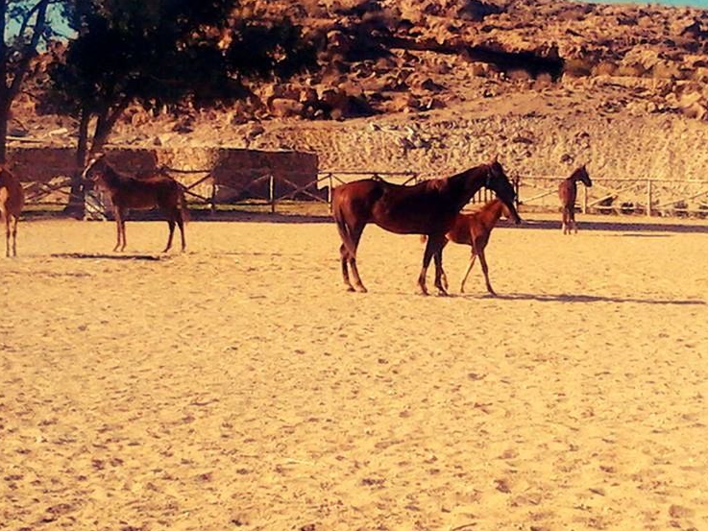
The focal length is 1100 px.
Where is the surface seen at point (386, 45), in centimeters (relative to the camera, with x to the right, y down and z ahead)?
(226, -1521, 7579)

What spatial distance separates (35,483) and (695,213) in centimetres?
3467

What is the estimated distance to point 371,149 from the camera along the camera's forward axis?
175ft

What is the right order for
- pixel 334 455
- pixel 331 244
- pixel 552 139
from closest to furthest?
1. pixel 334 455
2. pixel 331 244
3. pixel 552 139

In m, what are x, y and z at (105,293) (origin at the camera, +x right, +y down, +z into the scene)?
(-3.40, 0.38, 15.09)

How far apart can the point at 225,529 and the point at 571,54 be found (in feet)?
227

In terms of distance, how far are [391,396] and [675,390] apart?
2.40 m

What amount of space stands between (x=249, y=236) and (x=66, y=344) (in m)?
14.9

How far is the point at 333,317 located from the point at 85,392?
464 cm

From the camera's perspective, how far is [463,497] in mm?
6381

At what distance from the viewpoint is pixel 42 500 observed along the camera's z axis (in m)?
6.34

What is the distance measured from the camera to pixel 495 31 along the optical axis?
76.9 meters

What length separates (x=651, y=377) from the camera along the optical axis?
978cm

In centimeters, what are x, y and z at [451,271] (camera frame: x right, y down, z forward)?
(163, 10, 1849)

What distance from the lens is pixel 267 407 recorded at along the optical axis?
8.67 m

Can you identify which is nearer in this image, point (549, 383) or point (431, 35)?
point (549, 383)

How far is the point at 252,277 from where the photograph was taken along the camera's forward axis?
17237 mm

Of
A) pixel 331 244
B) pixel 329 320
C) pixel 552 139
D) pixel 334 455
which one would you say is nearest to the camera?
pixel 334 455

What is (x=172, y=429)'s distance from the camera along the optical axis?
7939 mm

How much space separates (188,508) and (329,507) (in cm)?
79

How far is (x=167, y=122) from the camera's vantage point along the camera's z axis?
63496 millimetres

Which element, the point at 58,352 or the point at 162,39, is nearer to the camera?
the point at 58,352
